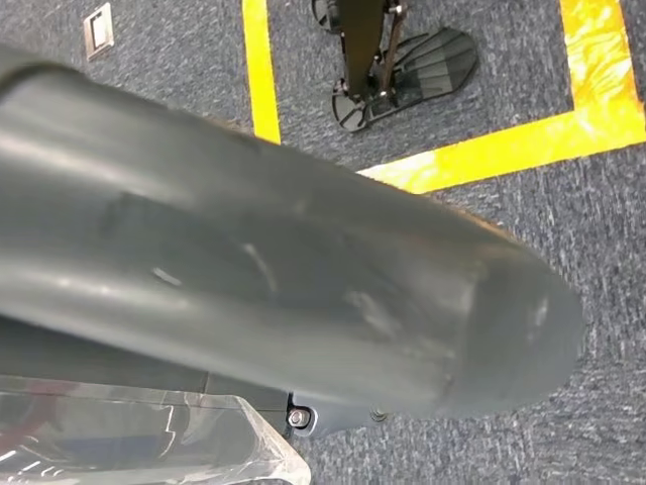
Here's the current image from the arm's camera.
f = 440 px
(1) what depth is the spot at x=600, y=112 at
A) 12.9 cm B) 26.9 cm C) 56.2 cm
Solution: C
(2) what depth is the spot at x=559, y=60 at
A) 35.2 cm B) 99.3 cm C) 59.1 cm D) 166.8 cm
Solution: C
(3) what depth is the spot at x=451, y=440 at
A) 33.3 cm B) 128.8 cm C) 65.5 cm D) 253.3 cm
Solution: C
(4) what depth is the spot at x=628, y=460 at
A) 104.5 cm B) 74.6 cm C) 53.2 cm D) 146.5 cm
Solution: C
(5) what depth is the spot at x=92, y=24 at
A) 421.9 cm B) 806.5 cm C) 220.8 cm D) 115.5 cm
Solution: D
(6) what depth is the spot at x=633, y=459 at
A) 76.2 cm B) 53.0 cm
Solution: B
